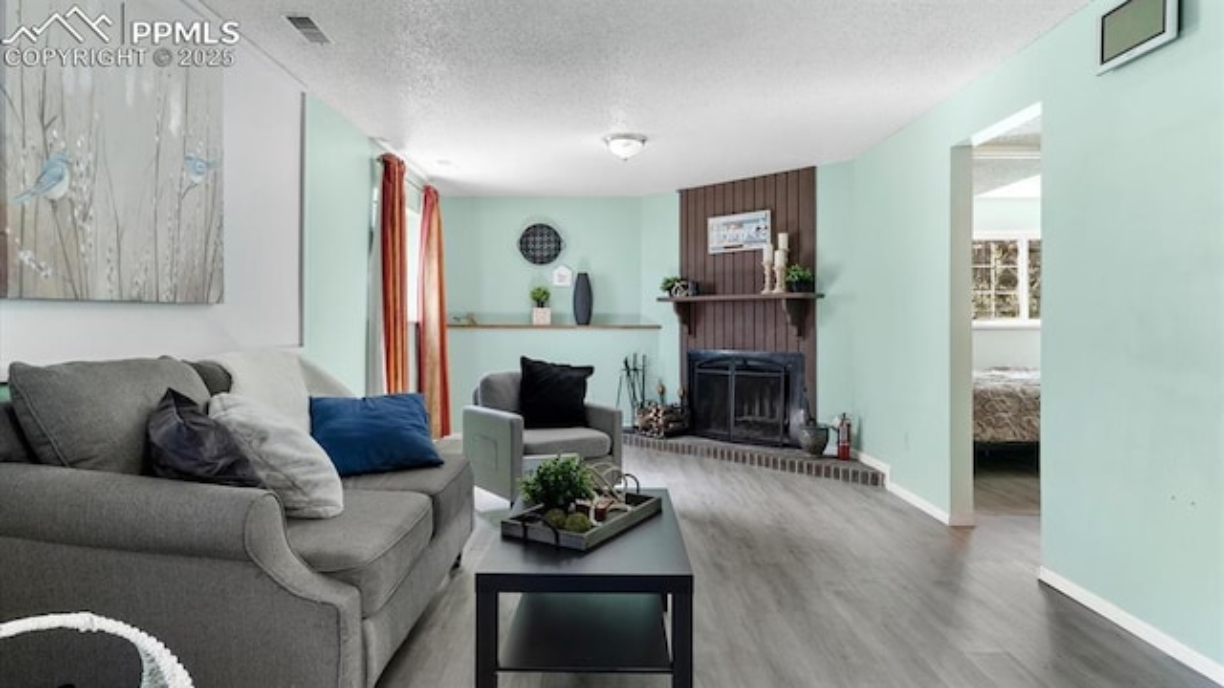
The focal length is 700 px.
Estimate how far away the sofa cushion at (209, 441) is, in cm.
189.5
